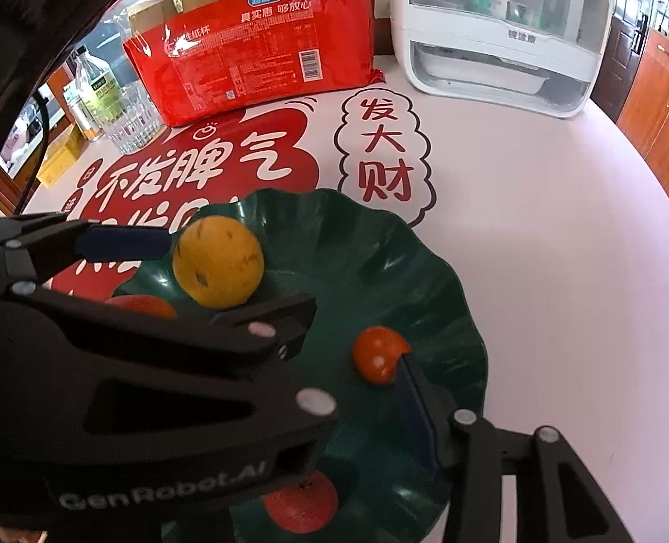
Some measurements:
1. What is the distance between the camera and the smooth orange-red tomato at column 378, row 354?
Somewhere near 13.6 centimeters.
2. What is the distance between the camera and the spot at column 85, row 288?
Somewhere near 21.5 centimeters.
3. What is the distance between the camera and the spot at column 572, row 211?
Somewhere near 19.3 centimeters.
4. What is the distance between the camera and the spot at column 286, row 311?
Somewhere near 9.6 centimeters.
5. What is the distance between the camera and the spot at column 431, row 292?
Somewhere near 14.7 centimeters.
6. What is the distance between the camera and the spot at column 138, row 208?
Somewhere near 25.6 centimeters.
